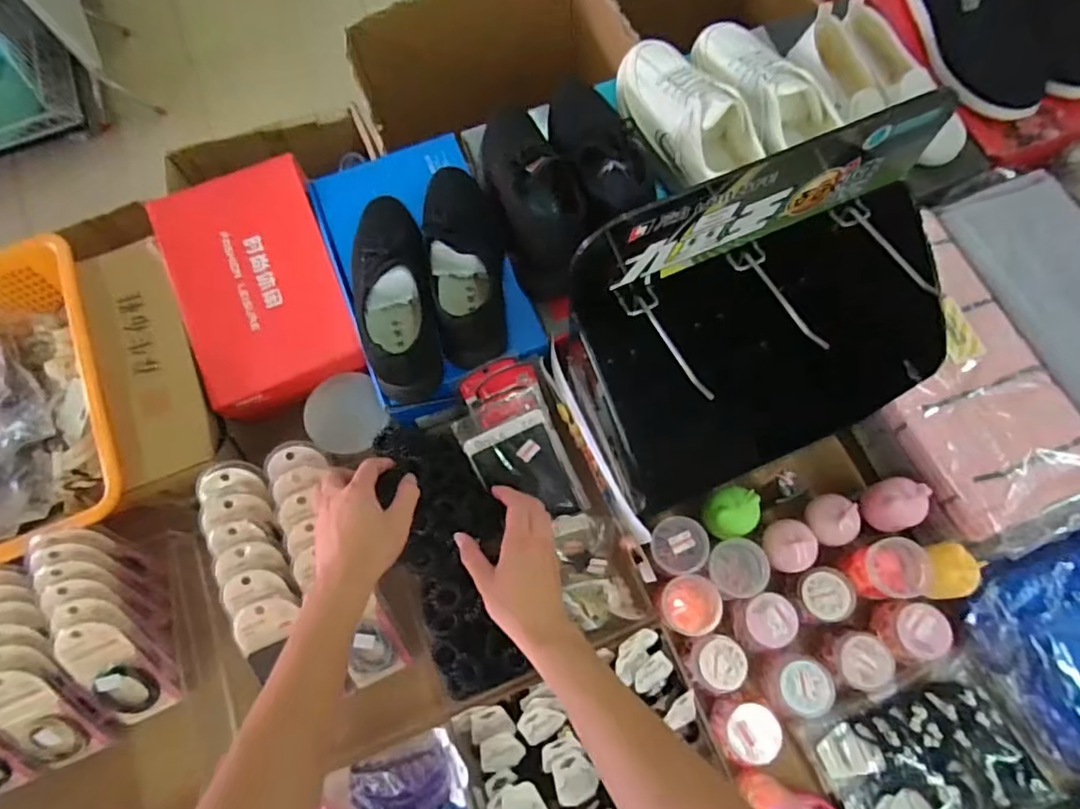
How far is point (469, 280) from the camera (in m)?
0.604
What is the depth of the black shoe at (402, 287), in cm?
64.5
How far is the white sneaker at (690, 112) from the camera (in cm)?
71.5
